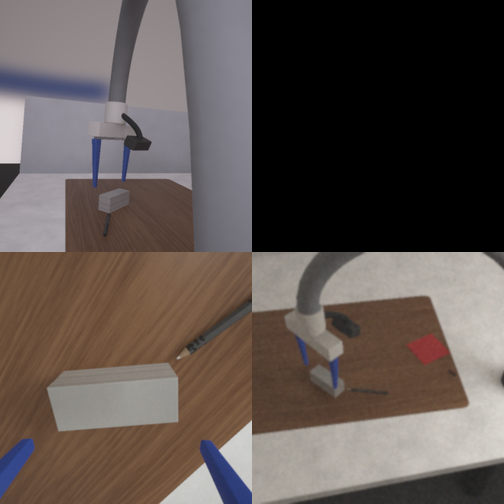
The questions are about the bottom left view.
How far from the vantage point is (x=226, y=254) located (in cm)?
13.0

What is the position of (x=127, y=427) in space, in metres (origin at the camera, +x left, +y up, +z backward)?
(-0.002, -0.046, -0.177)

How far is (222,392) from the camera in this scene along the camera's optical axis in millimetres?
163

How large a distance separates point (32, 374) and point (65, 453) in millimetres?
82

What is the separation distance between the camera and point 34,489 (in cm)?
20.4

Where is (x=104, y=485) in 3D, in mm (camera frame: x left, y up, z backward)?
(22, -113, -201)

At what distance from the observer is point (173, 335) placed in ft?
0.487

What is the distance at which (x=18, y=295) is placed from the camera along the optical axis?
14.2cm

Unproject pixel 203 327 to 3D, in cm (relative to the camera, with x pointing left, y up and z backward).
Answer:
(-5.9, 3.8, -14.6)

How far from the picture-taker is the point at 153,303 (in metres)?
0.141

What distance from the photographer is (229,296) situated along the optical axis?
138 mm

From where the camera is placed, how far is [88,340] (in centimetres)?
15.1

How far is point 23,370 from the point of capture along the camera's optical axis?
0.161m
